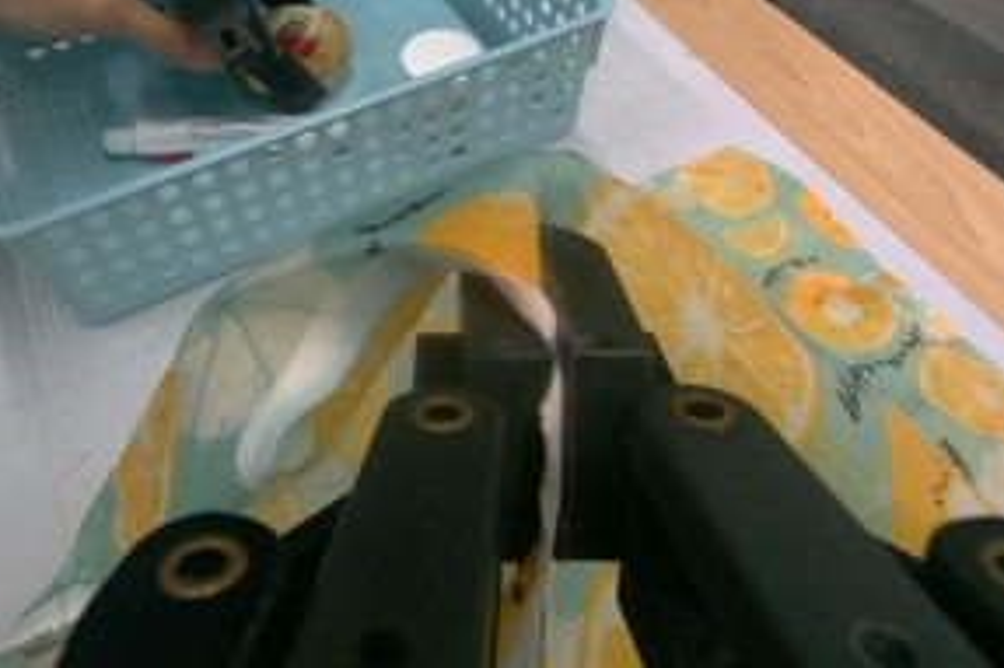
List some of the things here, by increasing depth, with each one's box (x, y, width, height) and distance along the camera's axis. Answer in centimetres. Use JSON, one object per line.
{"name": "white round object", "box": [402, 28, 81, 49], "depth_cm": 37.8}
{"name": "white tube", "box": [101, 115, 179, 46], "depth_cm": 39.6}

